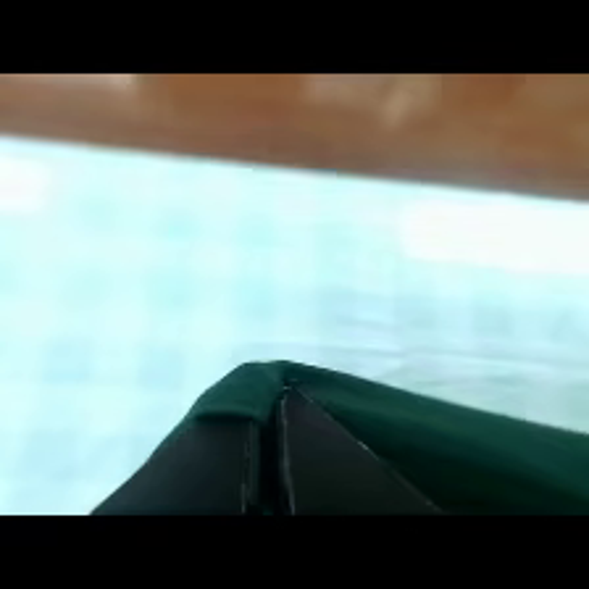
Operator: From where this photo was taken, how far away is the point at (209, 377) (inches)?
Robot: 20.8 in
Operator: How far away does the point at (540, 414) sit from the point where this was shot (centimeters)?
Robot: 55.0 cm
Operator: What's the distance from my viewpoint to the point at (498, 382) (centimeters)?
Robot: 55.9 cm
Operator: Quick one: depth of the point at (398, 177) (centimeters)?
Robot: 65.4 cm
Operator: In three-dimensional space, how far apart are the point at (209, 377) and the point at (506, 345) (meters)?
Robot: 0.272 m
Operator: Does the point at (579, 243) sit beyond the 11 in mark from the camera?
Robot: yes
